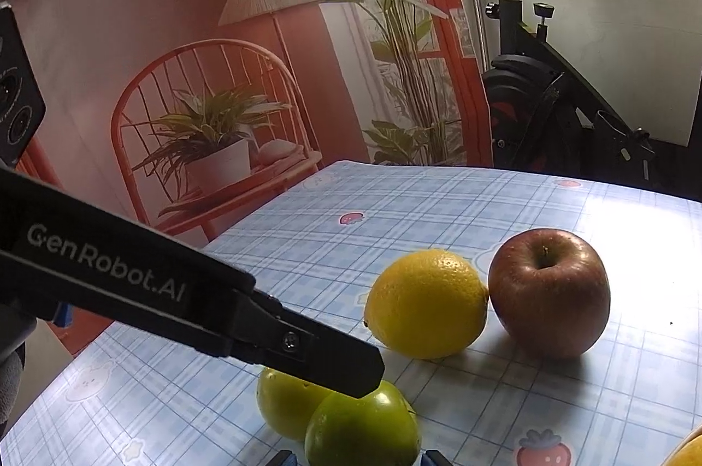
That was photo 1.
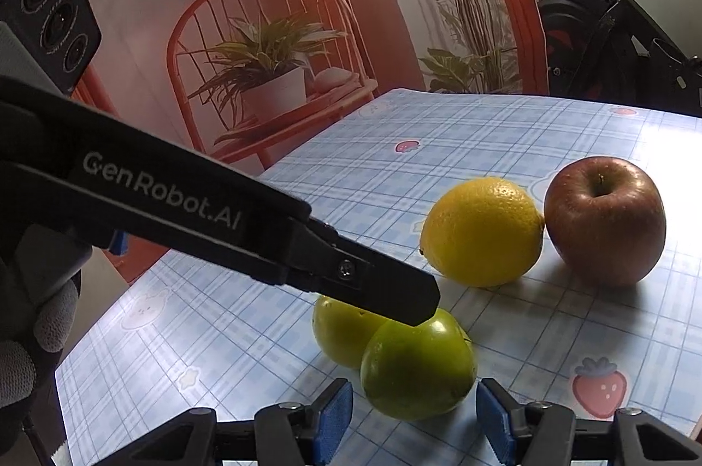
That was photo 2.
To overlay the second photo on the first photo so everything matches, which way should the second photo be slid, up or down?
Down.

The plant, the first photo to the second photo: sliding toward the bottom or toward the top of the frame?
Toward the top.

